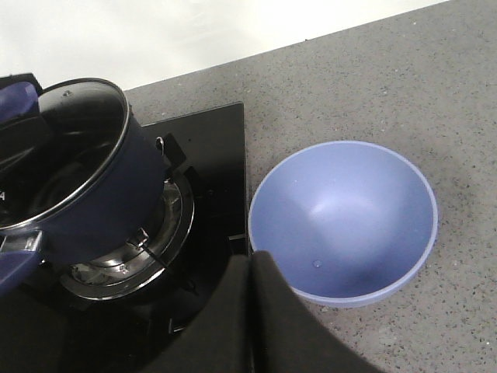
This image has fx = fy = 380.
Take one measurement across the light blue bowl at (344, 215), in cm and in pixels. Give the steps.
True size ≈ 15.0 cm
Edges: (286, 158), (407, 281)
Apparent size = sqrt((407 - 286)^2 + (281 - 158)^2) = 173 px
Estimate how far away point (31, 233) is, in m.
0.307
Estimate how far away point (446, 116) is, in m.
0.426
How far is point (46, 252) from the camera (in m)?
0.337
